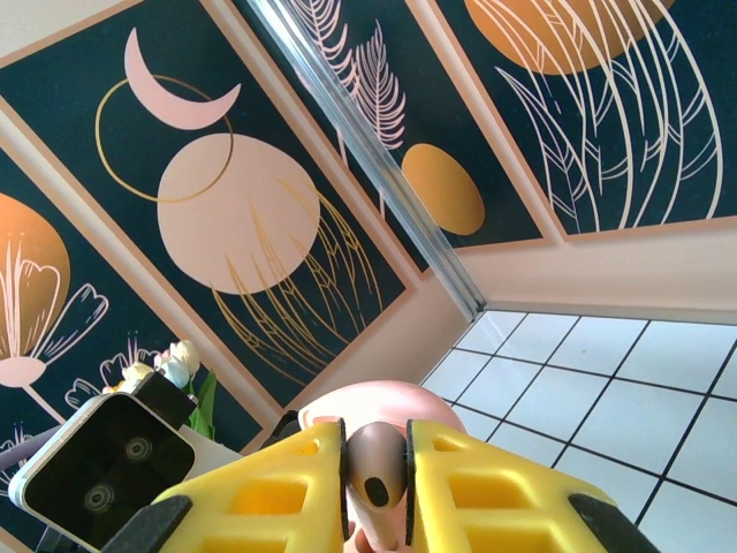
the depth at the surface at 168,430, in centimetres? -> About 16.7 cm.
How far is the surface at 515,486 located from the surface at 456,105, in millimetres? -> 616 mm or so.
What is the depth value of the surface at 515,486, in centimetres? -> Around 6.8 cm.
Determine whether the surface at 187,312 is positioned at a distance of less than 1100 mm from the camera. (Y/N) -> Y
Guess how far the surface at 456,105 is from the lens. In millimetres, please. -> Roughly 613 mm from the viewpoint.
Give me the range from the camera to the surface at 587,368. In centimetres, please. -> The surface at 587,368 sits about 56.2 cm away.
